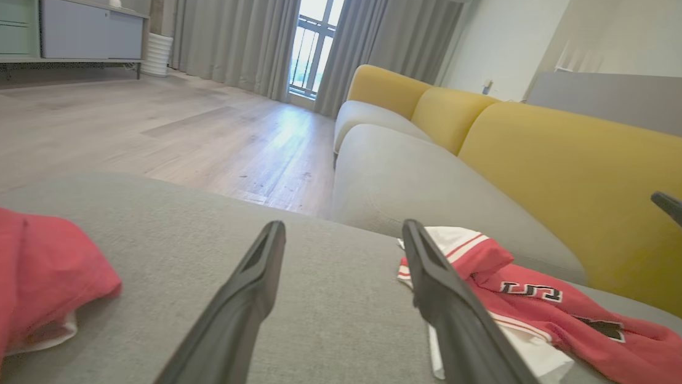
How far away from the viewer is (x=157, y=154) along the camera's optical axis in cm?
131.4

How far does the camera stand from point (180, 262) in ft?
0.837

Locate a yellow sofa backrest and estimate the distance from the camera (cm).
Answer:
[594,174], 78.1 cm

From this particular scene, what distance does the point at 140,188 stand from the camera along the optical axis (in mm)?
369

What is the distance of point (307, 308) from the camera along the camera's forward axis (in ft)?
0.797

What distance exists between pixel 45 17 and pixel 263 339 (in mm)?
2232

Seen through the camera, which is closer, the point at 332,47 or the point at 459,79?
the point at 459,79

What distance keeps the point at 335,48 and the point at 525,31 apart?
2005 mm

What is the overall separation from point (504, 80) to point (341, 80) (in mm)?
1920

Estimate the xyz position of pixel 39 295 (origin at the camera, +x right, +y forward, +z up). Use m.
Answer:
(-0.157, 0.146, -0.053)

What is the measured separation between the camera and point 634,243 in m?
0.627

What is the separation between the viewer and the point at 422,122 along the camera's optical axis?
233.8 cm

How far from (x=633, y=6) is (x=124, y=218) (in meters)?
2.269

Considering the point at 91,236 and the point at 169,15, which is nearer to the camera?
the point at 91,236

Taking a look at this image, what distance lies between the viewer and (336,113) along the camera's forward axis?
359.0 centimetres

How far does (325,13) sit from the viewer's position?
339.8 cm

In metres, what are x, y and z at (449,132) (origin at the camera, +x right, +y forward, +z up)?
(0.636, 1.773, 0.351)

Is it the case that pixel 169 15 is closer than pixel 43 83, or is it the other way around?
pixel 43 83
